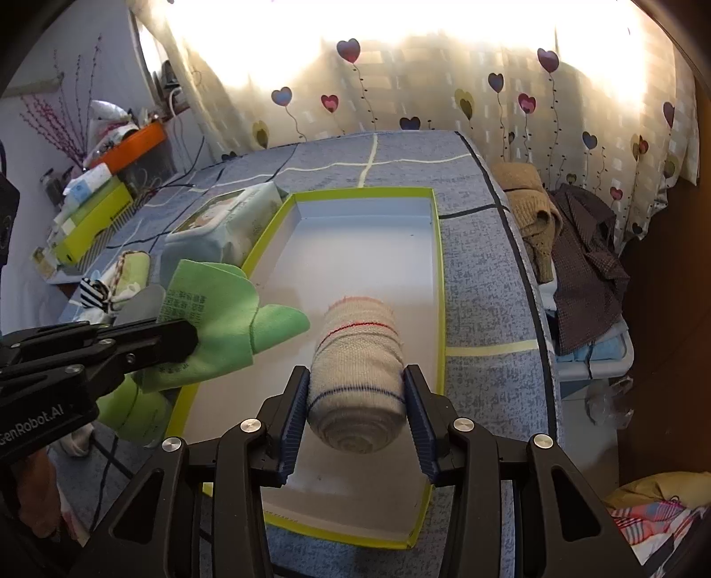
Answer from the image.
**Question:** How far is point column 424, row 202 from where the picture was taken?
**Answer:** 256 millimeters

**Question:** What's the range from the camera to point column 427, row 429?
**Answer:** 77 millimeters

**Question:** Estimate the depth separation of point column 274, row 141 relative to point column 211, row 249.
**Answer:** 347 millimeters

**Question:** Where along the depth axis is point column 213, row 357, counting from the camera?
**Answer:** 120 millimeters

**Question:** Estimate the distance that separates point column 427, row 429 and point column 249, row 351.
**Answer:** 87 millimeters

